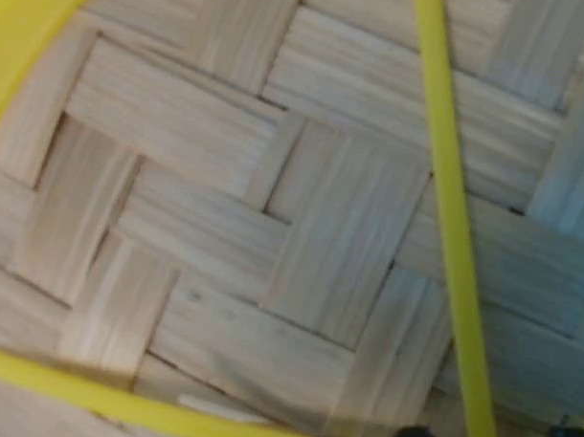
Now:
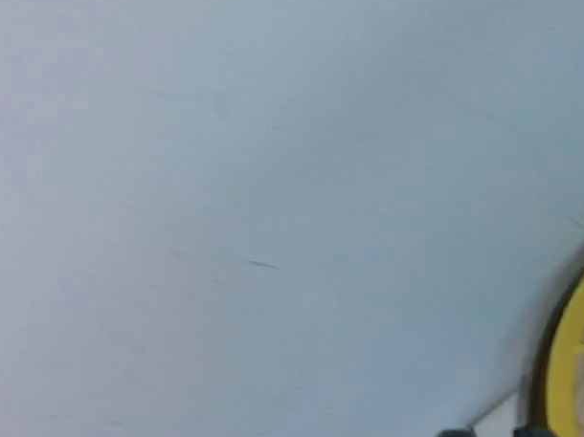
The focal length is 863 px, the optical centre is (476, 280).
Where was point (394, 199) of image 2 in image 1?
out of view
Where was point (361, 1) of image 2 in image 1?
out of view
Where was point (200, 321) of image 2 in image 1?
out of view
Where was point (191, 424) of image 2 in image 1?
out of view
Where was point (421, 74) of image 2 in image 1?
out of view
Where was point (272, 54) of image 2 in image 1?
out of view
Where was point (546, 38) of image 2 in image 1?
out of view
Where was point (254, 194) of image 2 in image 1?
out of view
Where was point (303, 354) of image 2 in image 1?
out of view
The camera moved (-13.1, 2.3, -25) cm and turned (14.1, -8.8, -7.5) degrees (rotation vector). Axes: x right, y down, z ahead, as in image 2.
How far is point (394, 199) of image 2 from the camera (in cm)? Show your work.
In image 1: out of view, so can't triangulate
Estimated depth ~ 35.1 cm
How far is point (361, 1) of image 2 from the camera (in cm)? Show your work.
In image 1: out of view, so can't triangulate
Estimated depth ~ 27.6 cm
